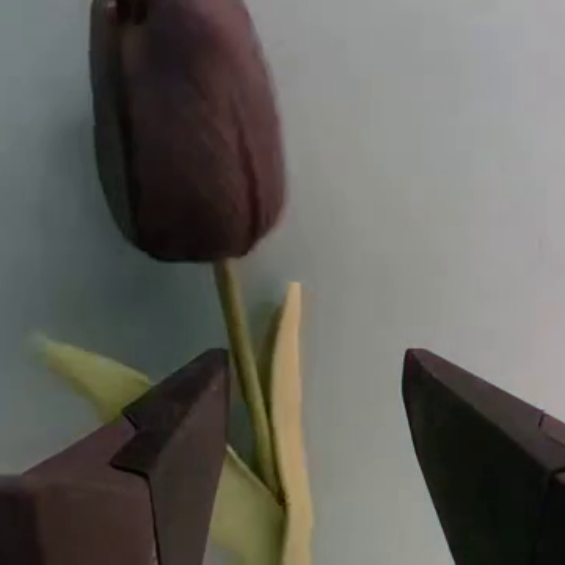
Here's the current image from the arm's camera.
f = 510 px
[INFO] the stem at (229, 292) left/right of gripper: left
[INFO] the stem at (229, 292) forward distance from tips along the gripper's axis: 1 centimeter
